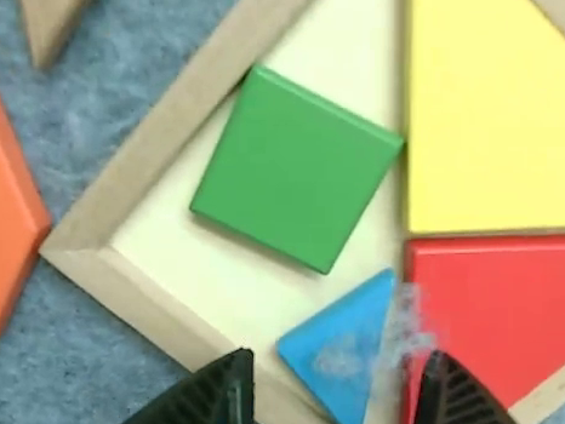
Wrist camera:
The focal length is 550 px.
Operator: If the yellow triangle at x=524, y=142 tows the green square behind it, which way is the pair heading in the image, left or right?
Robot: right
Operator: Suppose the small blue triangle at x=330, y=350 is pushed on its right side, camera view. Does it slide toward the yellow triangle at x=524, y=142?
Robot: no
Operator: If this photo were flipped top to bottom, which half would the red triangle at x=513, y=305 appear in, left or right?
Robot: right
Operator: Once the picture is rotated 180 degrees, which would have the smaller top-origin y pixel value, the yellow triangle at x=524, y=142 or the red triangle at x=513, y=305?
Robot: the red triangle
